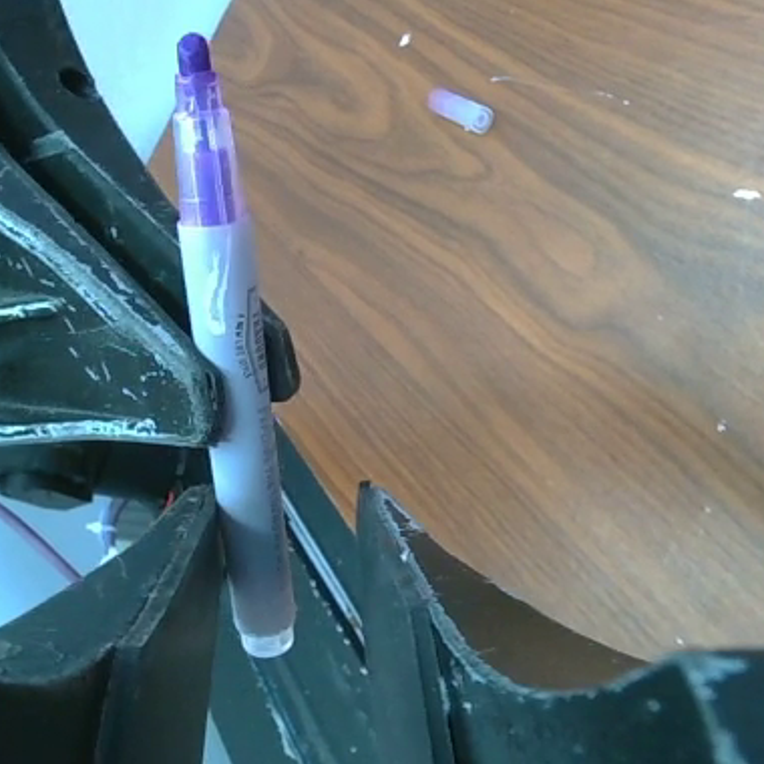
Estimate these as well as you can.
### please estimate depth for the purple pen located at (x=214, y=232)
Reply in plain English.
Along the camera's viewing axis, the purple pen located at (x=214, y=232) is 11.4 centimetres out.

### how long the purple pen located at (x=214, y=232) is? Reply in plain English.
Lengthwise, the purple pen located at (x=214, y=232) comes in at around 10.2 centimetres.

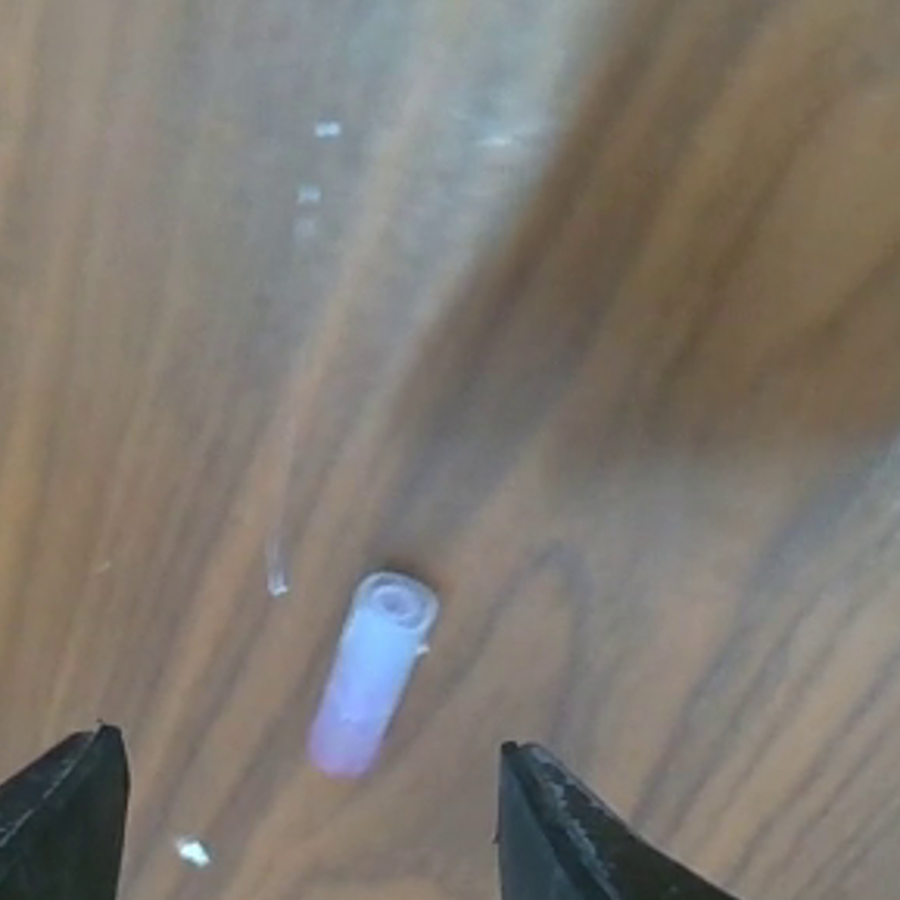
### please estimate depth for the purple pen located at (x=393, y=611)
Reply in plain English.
Along the camera's viewing axis, the purple pen located at (x=393, y=611) is 19.5 centimetres out.

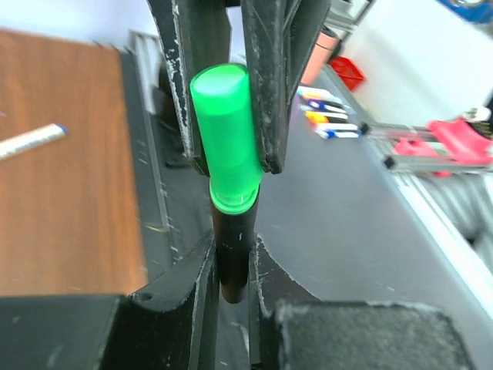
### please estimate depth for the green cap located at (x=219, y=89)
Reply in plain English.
Along the camera's viewing axis, the green cap located at (x=219, y=89) is 7.5 centimetres out.

